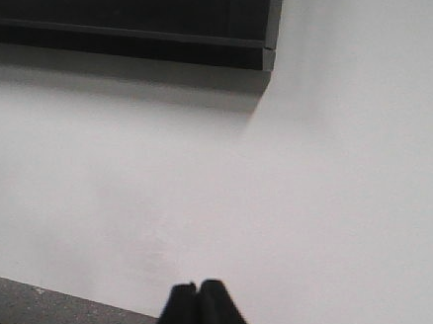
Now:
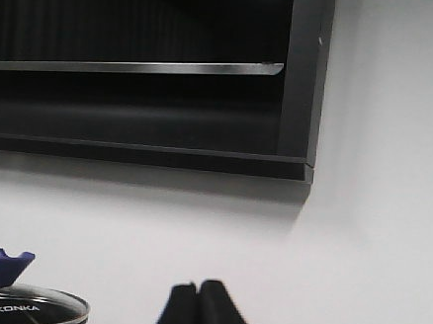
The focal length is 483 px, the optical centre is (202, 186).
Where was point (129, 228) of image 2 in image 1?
[59, 126]
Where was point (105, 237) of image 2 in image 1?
[31, 136]
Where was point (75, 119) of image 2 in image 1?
out of view
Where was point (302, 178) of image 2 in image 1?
[259, 67]
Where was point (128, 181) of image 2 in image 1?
[50, 67]
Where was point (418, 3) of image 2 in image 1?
out of view
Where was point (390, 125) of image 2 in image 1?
out of view
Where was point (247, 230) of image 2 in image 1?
[197, 127]
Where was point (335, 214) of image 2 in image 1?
[299, 107]
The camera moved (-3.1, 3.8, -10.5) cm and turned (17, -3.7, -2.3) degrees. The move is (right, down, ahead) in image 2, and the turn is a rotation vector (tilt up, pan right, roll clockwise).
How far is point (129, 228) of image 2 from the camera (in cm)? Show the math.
Same point in image 1: (59, 126)
Lens distortion: small
With the camera's turn undone = (59, 126) rotated by (-17, 3.7, 2.3) degrees = (91, 265)
Disparity in x = 91 − 129 = -38 px
Pixels from centre = 91 − 202 = -111 px
Depth = (focal length × move right − pixels from centre × move ahead) / disparity = (483 × (-3.1) − (-111) × (-10.5)) / (-38) = (-1497.3 − 1165.5) / (-38) = -2662.8 / (-38) = 70.1 cm
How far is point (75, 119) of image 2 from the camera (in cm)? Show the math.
Same point in image 1: out of view, so can't triangulate
Depth ≈ 71.9 cm
